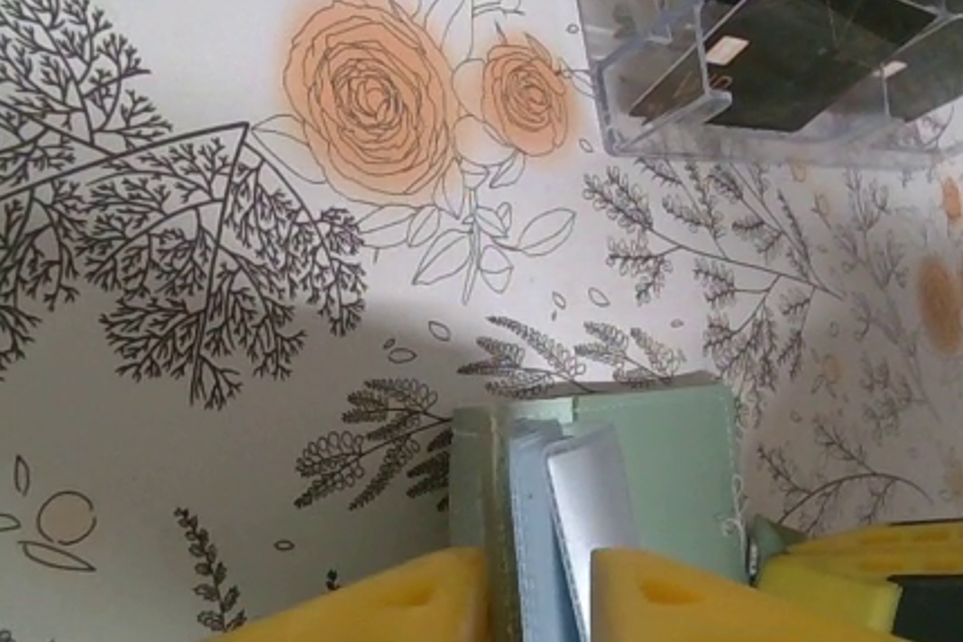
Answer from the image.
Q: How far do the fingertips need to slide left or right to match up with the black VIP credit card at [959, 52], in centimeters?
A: 13.7 to the right
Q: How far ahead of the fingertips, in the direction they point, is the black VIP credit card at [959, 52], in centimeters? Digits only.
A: 21.2
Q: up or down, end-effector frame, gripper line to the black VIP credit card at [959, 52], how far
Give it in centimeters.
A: 1.2 up
